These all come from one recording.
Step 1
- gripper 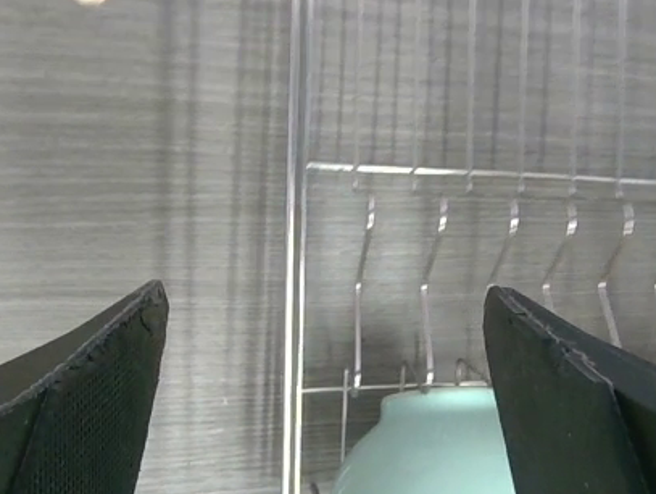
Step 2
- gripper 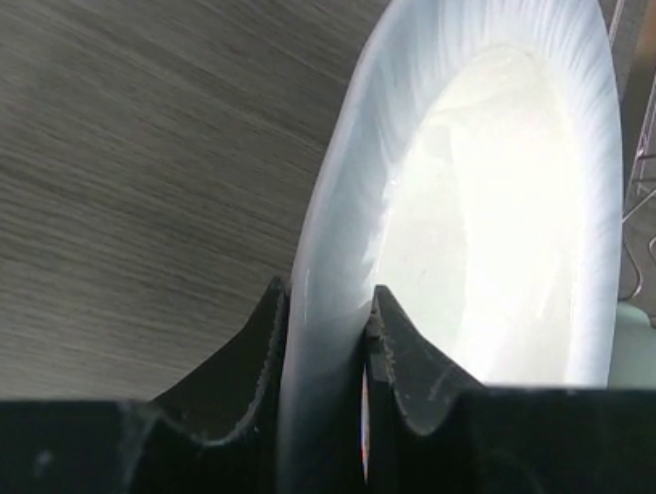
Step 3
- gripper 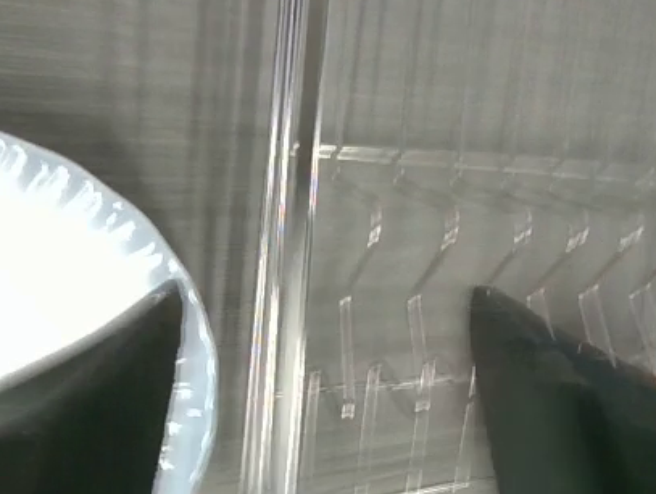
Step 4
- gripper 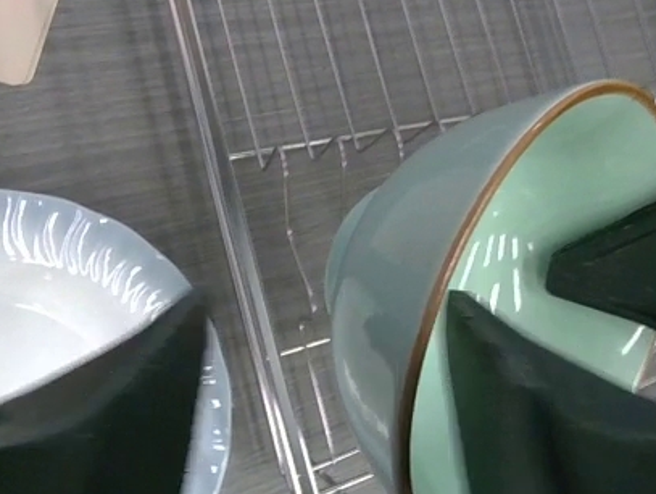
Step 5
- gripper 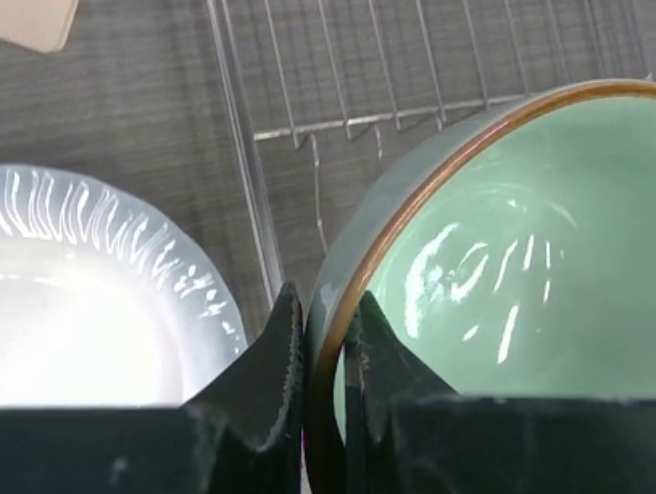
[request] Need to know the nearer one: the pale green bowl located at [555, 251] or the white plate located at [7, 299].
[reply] pale green bowl
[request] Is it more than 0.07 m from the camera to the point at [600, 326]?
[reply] Yes
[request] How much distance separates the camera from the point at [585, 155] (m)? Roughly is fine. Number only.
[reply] 0.15
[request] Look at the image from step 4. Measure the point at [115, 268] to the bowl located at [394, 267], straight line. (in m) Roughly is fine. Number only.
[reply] 0.21
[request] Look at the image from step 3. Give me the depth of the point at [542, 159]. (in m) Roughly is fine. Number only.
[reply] 0.34
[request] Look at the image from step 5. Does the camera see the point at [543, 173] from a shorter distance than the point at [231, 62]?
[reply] Yes
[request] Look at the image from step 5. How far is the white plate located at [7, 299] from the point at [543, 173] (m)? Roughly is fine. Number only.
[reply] 0.25
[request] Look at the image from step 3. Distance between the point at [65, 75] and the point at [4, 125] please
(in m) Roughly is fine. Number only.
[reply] 0.03
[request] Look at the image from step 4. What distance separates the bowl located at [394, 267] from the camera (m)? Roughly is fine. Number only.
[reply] 0.13
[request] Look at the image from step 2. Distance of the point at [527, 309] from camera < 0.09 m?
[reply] No
